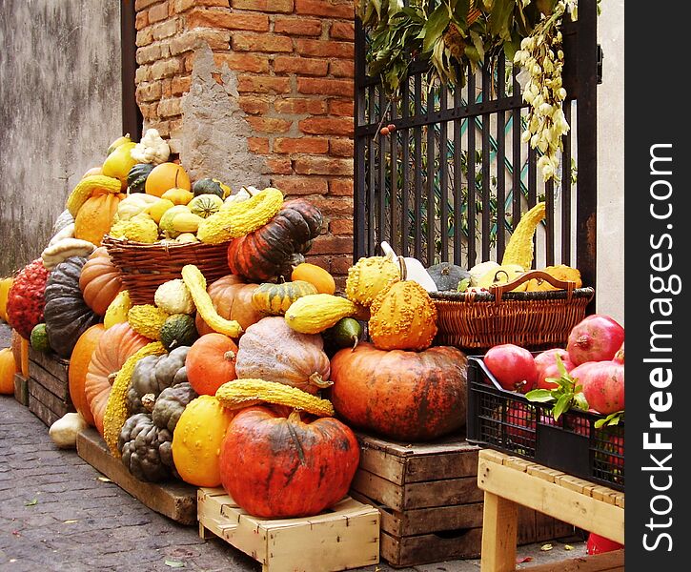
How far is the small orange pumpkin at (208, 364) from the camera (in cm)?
422.7
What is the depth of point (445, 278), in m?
4.348
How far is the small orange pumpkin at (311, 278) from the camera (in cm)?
467.2
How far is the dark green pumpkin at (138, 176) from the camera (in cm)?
581.6
